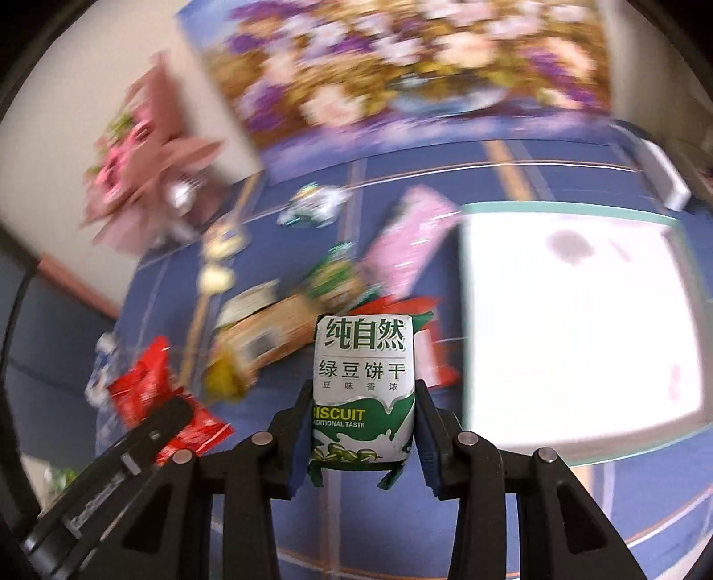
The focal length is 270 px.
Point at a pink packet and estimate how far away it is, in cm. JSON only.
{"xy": [395, 260], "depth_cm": 24.3}
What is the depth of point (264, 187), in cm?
44.4
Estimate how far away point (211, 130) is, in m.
0.382
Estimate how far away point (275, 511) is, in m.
0.209
